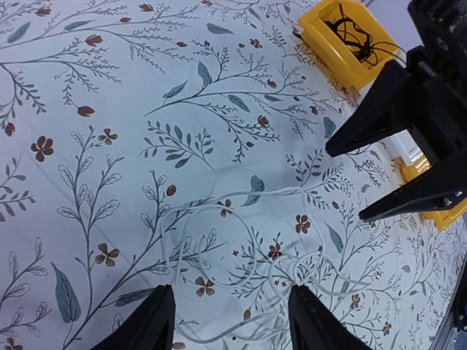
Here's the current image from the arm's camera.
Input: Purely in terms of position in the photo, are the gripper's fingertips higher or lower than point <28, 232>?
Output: lower
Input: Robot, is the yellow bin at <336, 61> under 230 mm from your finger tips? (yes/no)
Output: no
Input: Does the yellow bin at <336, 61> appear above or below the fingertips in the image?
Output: above
